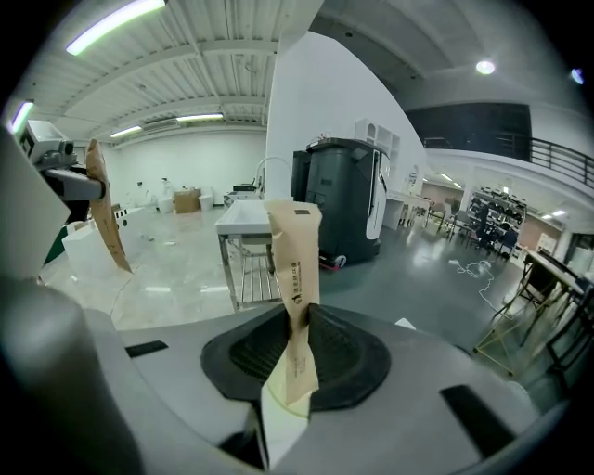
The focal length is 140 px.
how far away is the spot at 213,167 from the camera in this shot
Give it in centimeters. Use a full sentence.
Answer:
The camera sees the spot at 213,167 at a depth of 383cm.
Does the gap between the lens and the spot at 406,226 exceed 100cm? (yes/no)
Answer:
Yes.
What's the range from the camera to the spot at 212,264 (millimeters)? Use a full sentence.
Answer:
From where the picture was taken, the spot at 212,264 is about 1534mm away.
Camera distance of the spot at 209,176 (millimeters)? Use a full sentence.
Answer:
The estimated depth of the spot at 209,176 from the camera is 3892mm.
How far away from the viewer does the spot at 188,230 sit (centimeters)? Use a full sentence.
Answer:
The range from the camera to the spot at 188,230 is 238cm.
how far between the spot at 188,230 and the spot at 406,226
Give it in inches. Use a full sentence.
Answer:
The Euclidean distance from the spot at 188,230 to the spot at 406,226 measures 193in.
